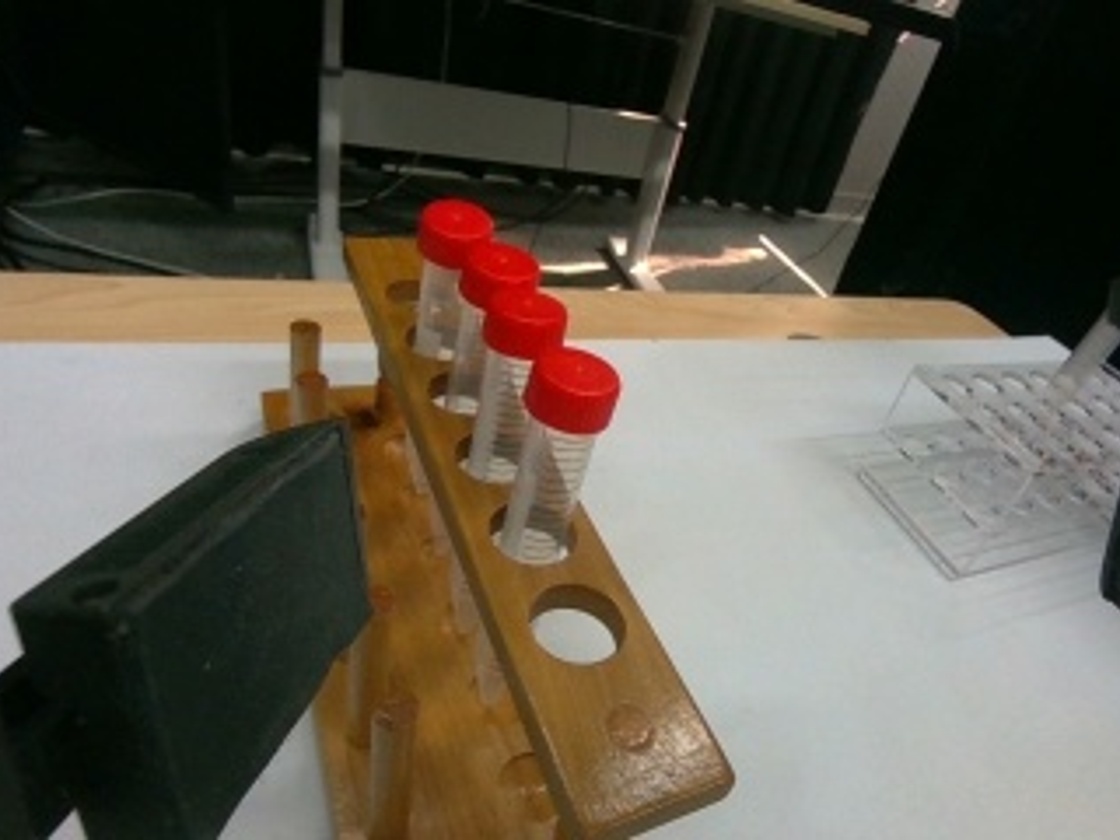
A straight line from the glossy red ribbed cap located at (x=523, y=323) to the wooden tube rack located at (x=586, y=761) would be 10 centimeters long.
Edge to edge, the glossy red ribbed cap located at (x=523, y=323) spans 2 centimeters.
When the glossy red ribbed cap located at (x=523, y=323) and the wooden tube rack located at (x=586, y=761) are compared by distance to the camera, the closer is the wooden tube rack.
